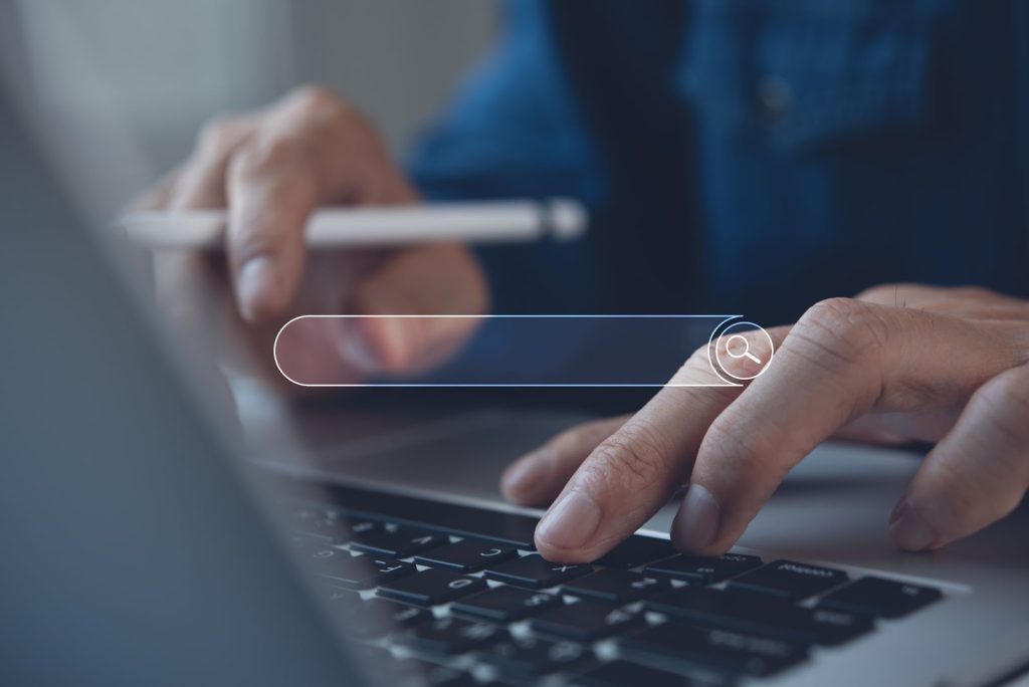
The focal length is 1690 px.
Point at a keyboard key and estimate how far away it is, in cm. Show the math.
Position in the image: (432, 515)
Edge pixels: (294, 484), (531, 533)
Size in pixels = √((531 - 294)² + (533 - 484)²) = 242 px
True size ≈ 5.4 cm
Depth = focal length × true size / size in pixels = 1690 × 5.4 / 242 = 37.7 cm
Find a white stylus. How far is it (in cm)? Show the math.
Position in the image: (382, 223)
Edge pixels: (123, 227), (584, 219)
Size in pixels = √((584 - 123)² + (227 - 219)²) = 461 px
True size ≈ 13.7 cm
Depth = focal length × true size / size in pixels = 1690 × 13.7 / 461 = 50.2 cm
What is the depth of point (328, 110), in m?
0.550
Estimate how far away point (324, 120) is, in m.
0.543
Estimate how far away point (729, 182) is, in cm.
68.3
